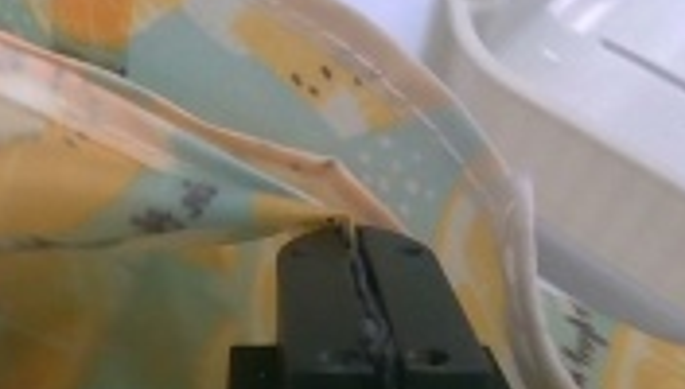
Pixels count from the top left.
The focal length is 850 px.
**Question:** Tell me the depth offset from pixel (363, 278) to pixel (519, 250). Answer in a sentence.
**Answer:** The range offset of pixel (519, 250) beyond pixel (363, 278) is 0.04 m.

**Question:** Tell me the depth offset from pixel (282, 227) to pixel (667, 212). Answer in a sentence.
**Answer:** The range offset of pixel (667, 212) beyond pixel (282, 227) is 0.07 m.

**Question:** Tell me the depth offset from pixel (476, 375) to pixel (504, 270). Answer in a sentence.
**Answer:** The range offset of pixel (504, 270) beyond pixel (476, 375) is 0.06 m.

**Question:** For this image, determine the depth of pixel (344, 293). Answer in a sentence.
**Answer:** Along the camera's viewing axis, pixel (344, 293) is 0.09 m out.

**Question:** Quick check: how far is pixel (519, 250) from pixel (667, 212)? Tell me briefly.
**Answer:** Straight-line distance, pixel (519, 250) to pixel (667, 212): 0.06 m.

**Question:** Estimate the true distance between pixel (344, 293) and pixel (476, 375). Answer in a sentence.
**Answer:** Pixel (344, 293) and pixel (476, 375) are 0.02 m apart.

